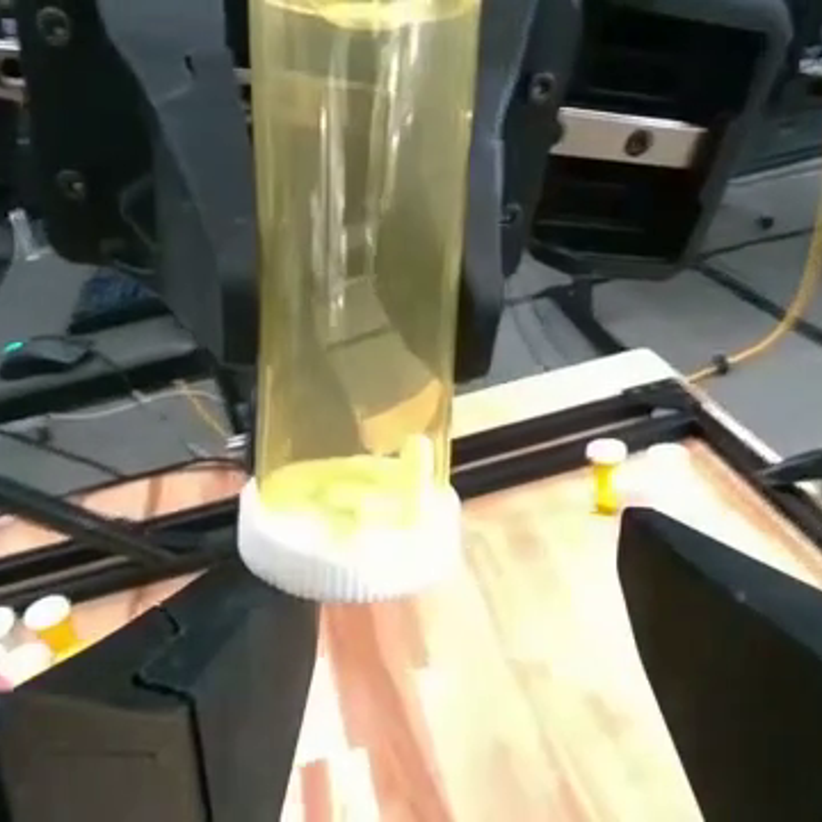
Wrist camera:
Which side would I find the white cap at (x=350, y=546) on relative to my fingers, left or right? Reply in plain English.
Relative to my fingers, the white cap at (x=350, y=546) is on my left.
Please tell me the depth of the white cap at (x=350, y=546) as seen from the camera. (Unit: cm) Reply in plain English.
From the viewpoint of this photo, the white cap at (x=350, y=546) is 8.1cm away.
